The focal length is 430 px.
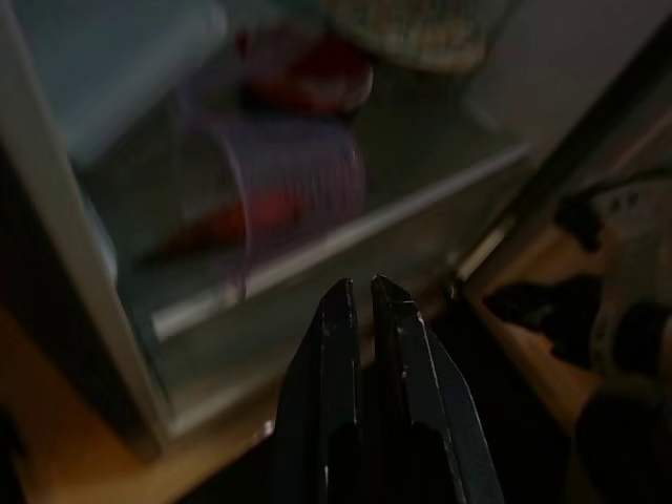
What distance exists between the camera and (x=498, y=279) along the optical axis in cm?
57.1

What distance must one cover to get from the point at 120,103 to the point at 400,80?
10.06 inches

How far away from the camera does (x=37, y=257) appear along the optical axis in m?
0.154

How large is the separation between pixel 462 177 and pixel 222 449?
0.402m

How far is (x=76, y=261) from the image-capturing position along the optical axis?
168 millimetres

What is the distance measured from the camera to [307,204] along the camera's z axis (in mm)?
261

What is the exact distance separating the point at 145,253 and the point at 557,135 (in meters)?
0.420

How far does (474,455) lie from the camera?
6.4cm

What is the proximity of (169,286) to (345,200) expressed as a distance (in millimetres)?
128

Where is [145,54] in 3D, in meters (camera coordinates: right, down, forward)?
(-0.127, -0.127, 0.275)

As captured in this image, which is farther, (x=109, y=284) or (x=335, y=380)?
(x=109, y=284)

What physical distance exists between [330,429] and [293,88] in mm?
312

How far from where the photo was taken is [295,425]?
0.068 metres

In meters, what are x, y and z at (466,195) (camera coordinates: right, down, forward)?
(0.129, -0.056, 0.444)

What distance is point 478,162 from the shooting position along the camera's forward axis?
438 millimetres

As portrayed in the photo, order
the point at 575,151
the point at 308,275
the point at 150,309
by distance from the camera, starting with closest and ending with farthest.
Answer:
1. the point at 150,309
2. the point at 308,275
3. the point at 575,151

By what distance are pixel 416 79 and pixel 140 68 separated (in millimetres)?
249

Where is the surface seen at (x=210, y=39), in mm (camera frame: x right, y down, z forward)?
(-85, -135, 274)

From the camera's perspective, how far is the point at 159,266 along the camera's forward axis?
0.282 m

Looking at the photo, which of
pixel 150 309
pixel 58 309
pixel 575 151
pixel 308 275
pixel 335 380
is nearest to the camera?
pixel 335 380

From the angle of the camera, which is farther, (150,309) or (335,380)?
(150,309)

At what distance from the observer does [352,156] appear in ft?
0.902

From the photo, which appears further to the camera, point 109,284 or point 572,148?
point 572,148
